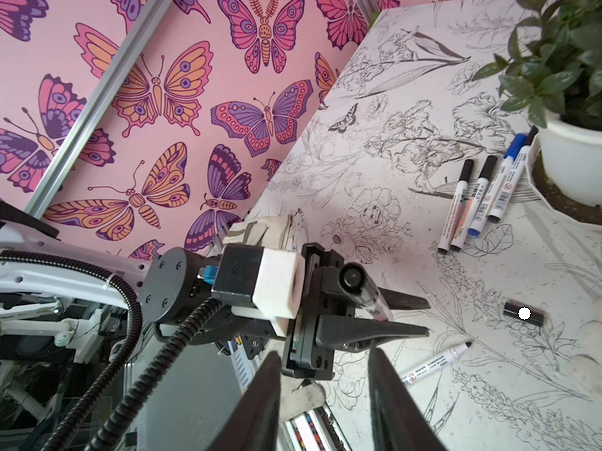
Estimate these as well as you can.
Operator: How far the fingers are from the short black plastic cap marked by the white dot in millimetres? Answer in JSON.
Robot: {"value_mm": 285}
